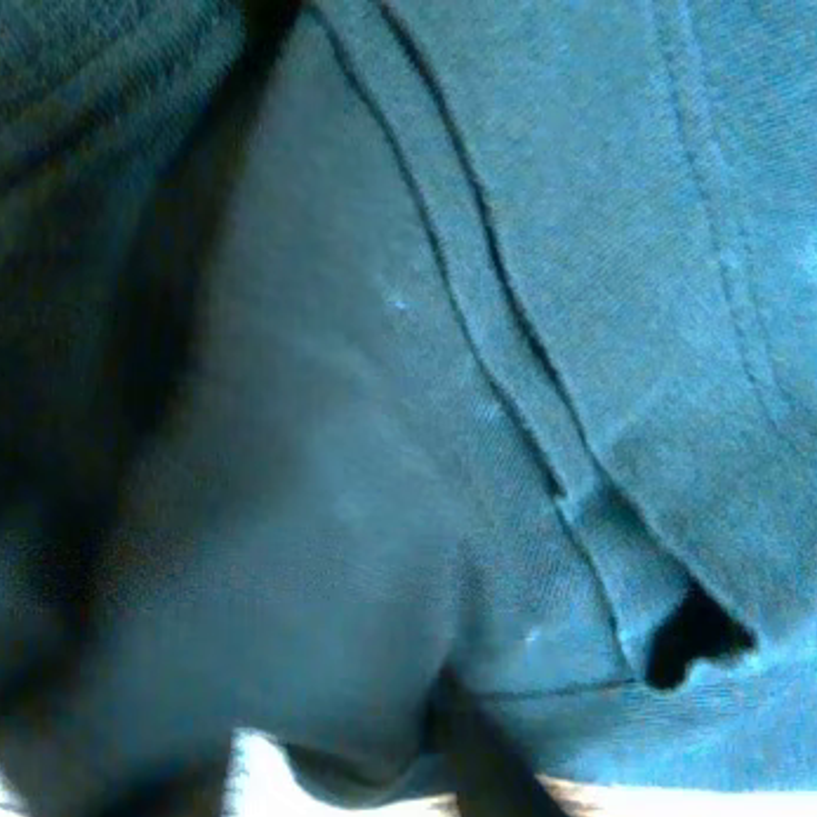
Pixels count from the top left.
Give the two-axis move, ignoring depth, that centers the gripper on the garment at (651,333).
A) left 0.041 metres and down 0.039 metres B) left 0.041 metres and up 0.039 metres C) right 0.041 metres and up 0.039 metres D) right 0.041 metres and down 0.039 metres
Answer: C) right 0.041 metres and up 0.039 metres
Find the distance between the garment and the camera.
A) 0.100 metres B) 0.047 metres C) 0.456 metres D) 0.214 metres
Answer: A) 0.100 metres
